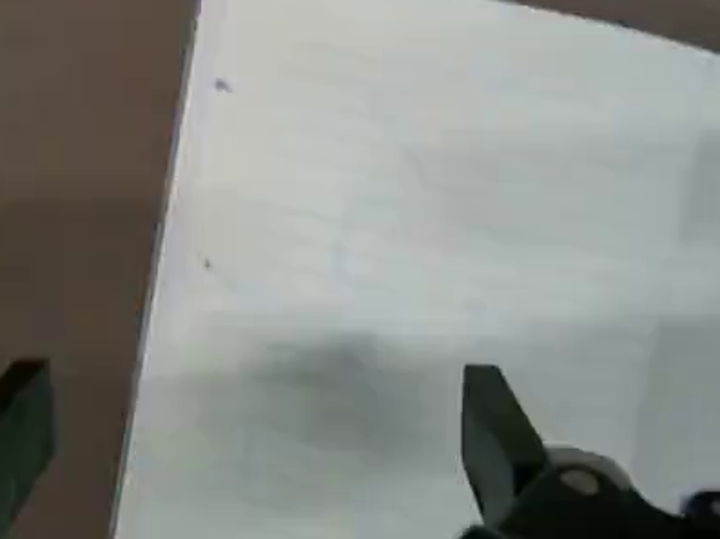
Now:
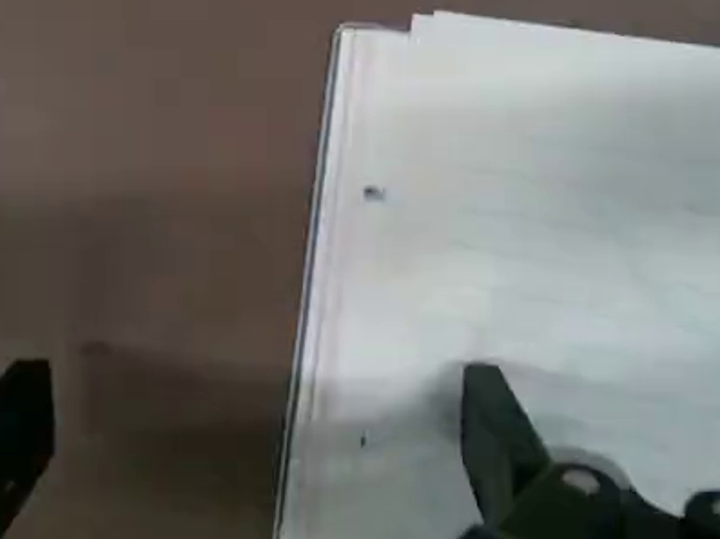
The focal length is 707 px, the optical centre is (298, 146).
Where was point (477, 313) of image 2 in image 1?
[291, 172]
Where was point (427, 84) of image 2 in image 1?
[264, 9]
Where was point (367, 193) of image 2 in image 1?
[218, 85]
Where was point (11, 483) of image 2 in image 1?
on the gripper
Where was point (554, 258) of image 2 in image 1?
[346, 136]
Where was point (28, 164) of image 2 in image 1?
out of view
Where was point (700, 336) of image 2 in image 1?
[443, 194]
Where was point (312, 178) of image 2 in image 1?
[182, 74]
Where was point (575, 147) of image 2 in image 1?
[364, 59]
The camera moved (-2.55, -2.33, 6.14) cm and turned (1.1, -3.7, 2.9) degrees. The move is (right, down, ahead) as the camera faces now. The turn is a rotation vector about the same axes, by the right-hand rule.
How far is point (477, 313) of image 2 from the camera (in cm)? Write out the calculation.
Match in image 1: (291, 172)
Lens distortion: small
Without the rotation = (291, 172) rotated by (-1.1, 3.7, -2.9) degrees = (338, 185)
Parallax in x = 338 - 477 = -139 px
Pixels from centre = 338 - 298 = 40 px
Depth = (focal length * move right - pixels from centre * move ahead) / parallax = (707 * (-2.55) - 40 * 6.14) / (-139) = (-1802.85 - 245.6) / (-139) = -2048.45 / (-139) = 14.7 cm
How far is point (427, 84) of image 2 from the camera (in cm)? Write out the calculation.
Match in image 1: (264, 9)
Lens distortion: small
Without the rotation = (264, 9) rotated by (-1.1, 3.7, -2.9) degrees = (303, 24)
Parallax in x = 303 - 427 = -124 px
Pixels from centre = 303 - 298 = 5 px
Depth = (focal length * move right - pixels from centre * move ahead) / parallax = (707 * (-2.55) - 5 * 6.14) / (-124) = (-1802.85 - 30.7) / (-124) = -1833.55 / (-124) = 14.8 cm
